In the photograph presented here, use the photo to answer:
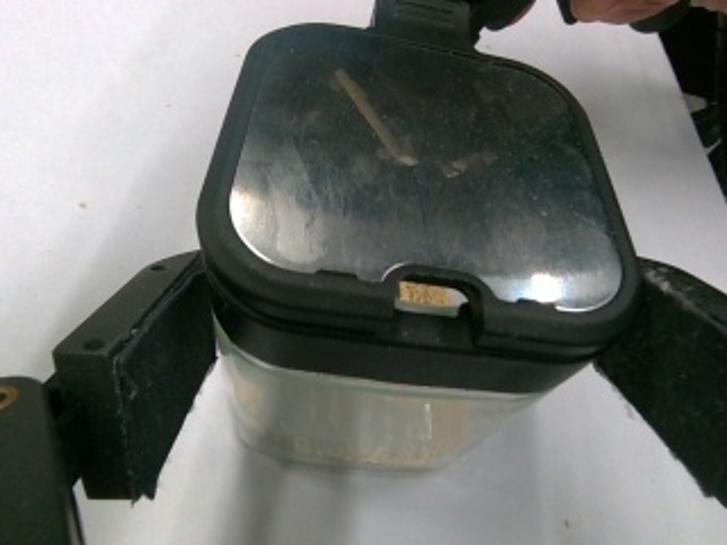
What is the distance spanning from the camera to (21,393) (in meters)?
0.062

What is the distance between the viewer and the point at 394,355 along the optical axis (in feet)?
0.237

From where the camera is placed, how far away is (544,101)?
9.6 centimetres

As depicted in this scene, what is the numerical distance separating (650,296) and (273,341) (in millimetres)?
63

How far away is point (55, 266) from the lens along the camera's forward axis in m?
0.160

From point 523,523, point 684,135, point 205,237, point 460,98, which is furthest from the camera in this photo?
point 684,135

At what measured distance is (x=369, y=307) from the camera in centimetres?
6.7

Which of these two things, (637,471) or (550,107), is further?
(637,471)

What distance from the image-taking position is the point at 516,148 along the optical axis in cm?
8.7

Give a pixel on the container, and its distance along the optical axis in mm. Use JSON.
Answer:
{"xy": [407, 282], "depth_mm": 73}

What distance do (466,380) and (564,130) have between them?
0.166ft

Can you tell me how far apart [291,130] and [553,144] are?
47mm

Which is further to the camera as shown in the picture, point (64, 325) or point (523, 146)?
point (64, 325)

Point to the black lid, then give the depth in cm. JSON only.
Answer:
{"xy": [419, 185], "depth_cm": 7.9}

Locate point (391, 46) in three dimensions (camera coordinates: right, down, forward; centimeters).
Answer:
(0.6, -4.4, 9.7)

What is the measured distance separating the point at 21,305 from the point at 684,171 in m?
0.291

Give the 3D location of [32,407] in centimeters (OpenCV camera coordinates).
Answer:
(-4.1, 1.7, 5.9)

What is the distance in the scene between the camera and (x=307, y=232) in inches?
2.79

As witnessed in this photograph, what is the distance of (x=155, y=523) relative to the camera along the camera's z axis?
0.125 m
